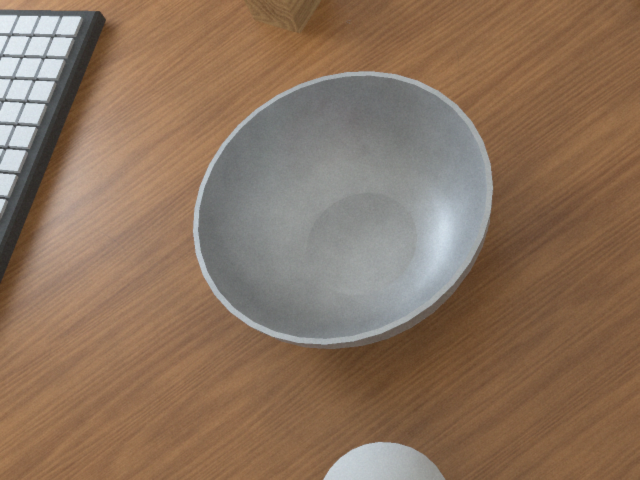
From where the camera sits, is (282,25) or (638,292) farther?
(282,25)

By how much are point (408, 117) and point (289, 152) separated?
0.249 ft

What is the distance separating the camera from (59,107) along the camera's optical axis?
0.679m

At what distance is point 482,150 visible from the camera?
20.29 inches

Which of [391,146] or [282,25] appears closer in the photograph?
[391,146]

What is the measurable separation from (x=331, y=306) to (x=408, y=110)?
12.2 centimetres

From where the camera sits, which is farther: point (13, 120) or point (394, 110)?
point (13, 120)

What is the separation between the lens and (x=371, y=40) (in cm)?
64.4

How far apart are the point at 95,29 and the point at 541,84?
12.84 inches

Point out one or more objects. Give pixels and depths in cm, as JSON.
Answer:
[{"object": "bowl", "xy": [344, 210], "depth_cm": 58.6}]

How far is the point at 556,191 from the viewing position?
0.557 metres

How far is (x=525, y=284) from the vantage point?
537 millimetres

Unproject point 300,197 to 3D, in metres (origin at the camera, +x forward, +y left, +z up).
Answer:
(0.594, 0.012, 0.026)

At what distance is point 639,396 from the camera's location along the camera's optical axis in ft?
1.616

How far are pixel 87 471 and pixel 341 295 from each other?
0.178 meters

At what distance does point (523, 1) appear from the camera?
62.4 cm

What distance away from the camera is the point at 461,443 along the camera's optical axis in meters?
0.507

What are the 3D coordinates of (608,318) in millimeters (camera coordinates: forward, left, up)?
(515, -153, -42)
